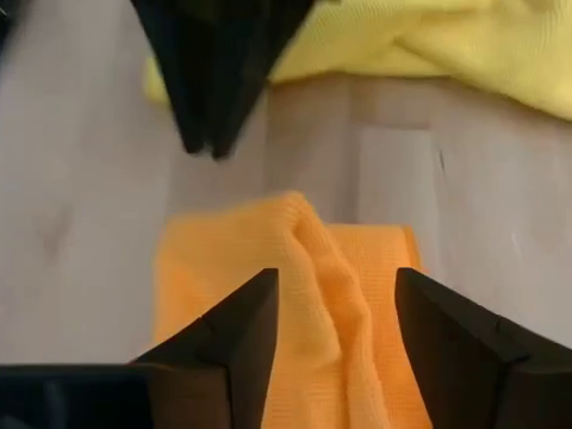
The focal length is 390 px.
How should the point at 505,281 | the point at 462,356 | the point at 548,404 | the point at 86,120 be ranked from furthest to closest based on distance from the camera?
the point at 86,120, the point at 505,281, the point at 462,356, the point at 548,404

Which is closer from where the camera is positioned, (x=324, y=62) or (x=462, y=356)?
(x=462, y=356)

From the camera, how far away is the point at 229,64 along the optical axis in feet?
0.45

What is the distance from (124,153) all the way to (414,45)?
16.9cm

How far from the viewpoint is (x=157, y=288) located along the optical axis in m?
0.18

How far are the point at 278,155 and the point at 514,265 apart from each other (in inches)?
5.31

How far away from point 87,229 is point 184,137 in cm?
7.7

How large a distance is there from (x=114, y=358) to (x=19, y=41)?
19.0 cm

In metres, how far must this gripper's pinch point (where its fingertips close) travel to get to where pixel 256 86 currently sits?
0.08

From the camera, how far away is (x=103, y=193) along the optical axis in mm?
200

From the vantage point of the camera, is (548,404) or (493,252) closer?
(548,404)

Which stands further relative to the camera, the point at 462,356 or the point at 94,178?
the point at 94,178

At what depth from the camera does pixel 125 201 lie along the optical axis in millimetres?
198

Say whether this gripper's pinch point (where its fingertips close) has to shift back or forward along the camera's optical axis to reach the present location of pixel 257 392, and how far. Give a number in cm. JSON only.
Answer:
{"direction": "back", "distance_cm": 2.7}

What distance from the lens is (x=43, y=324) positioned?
6.98 inches

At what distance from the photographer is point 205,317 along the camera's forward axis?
7.5 cm

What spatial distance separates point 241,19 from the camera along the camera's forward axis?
131 millimetres

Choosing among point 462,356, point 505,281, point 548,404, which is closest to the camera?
point 548,404

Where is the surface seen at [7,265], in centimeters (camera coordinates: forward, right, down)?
(18.6, -13.0, 2.4)

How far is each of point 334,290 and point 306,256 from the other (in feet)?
0.07

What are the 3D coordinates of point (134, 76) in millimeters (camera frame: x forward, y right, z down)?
(224, -86, -78)

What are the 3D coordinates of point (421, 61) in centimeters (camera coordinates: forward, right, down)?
(21.9, 7.8, -8.8)

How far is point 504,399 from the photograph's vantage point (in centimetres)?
5.8

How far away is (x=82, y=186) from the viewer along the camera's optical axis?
0.20 metres

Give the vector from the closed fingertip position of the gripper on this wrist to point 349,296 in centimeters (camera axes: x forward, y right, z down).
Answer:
(5.7, 1.1, 1.6)

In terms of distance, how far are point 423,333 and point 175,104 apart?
0.12m

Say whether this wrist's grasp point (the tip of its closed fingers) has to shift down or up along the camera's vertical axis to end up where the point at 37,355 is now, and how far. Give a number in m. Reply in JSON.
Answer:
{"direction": "down", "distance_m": 0.042}
